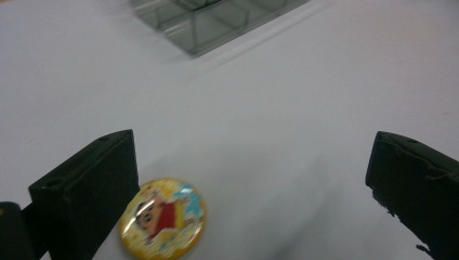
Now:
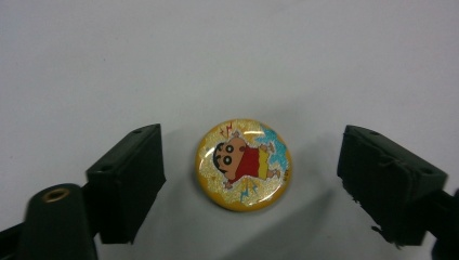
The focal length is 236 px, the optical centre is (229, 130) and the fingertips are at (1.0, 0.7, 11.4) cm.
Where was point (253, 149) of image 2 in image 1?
[170, 204]
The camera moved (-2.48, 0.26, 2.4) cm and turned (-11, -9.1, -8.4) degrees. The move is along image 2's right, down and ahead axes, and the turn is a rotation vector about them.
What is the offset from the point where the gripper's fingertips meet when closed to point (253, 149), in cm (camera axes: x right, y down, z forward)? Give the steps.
In image 1: (170, 204)
Lens distortion: small
Without the rotation = (170, 204) rotated by (11, 9.1, 8.4) degrees = (204, 149)
Disparity in x = 204 - 253 = -49 px
Pixels from centre = 204 - 229 = -25 px
Depth = (focal length * move right - pixels from centre * move ahead) / disparity = (236 * (-2.48) - (-25) * 2.4) / (-49) = (-585.28 - (-60)) / (-49) = -525.28 / (-49) = 10.7 cm
Right of the camera = (x - centre x) * depth / focal length = (253 - 229) * 10.7 / 236 = 1.1 cm
Down from the camera = (y - centre y) * depth / focal length = (149 - 130) * 10.7 / 236 = 0.9 cm
From the fingertips = (right, down, depth) - fingertips = (1.1, 0.9, 10.7) - (1.0, 0.7, 11.4) = (0.1, 0.2, -0.7) cm
Between the fingers? yes
